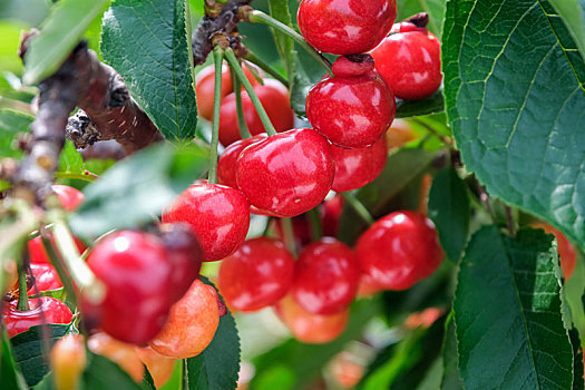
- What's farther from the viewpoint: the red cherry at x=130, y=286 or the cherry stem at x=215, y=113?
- The cherry stem
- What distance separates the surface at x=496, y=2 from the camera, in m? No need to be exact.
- 0.27 m
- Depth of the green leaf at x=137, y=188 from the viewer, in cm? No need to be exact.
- 18 cm
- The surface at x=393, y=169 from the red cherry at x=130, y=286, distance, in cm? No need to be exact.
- 24 cm
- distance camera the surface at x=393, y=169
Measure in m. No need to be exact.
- 0.40 m
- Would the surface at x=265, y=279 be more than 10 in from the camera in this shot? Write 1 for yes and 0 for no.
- 1
